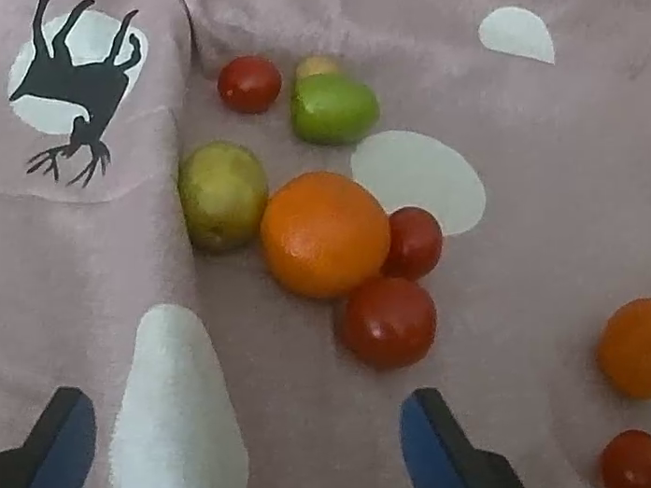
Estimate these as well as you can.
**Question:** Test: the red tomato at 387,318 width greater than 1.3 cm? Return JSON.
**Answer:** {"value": true}

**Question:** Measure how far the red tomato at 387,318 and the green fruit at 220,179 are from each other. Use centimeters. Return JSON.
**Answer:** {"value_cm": 7.2}

